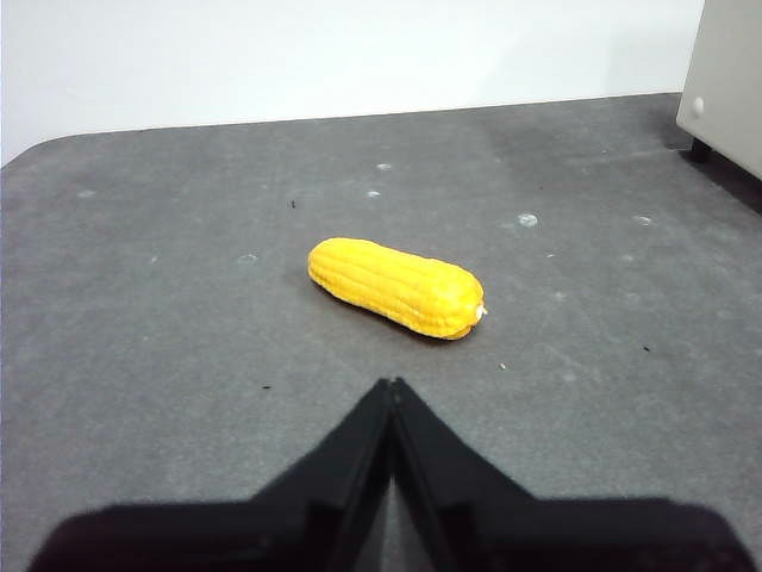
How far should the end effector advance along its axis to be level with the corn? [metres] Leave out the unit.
0.194
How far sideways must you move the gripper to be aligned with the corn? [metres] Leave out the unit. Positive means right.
0.004
